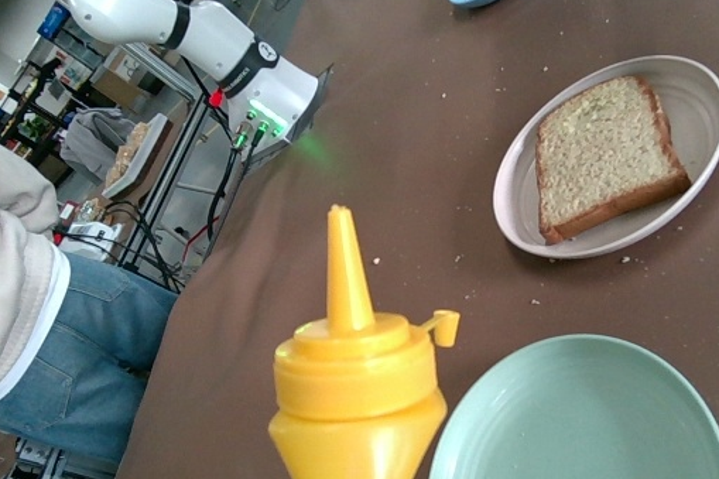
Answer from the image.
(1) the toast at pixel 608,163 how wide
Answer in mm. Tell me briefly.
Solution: It's about 109 mm across.
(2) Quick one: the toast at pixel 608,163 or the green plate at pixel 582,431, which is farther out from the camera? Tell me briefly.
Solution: The toast is deeper.
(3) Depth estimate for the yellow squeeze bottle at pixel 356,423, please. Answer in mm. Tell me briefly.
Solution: About 110 mm from the camera.
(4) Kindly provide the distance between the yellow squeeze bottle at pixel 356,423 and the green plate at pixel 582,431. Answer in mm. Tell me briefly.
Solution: Best guess: 286 mm.
